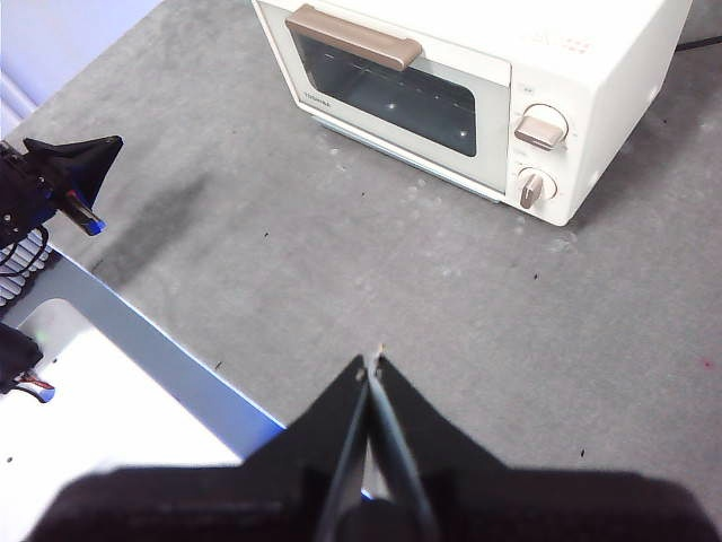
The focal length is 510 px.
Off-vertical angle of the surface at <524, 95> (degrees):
0
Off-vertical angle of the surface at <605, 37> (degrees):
84
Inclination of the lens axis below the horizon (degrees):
59
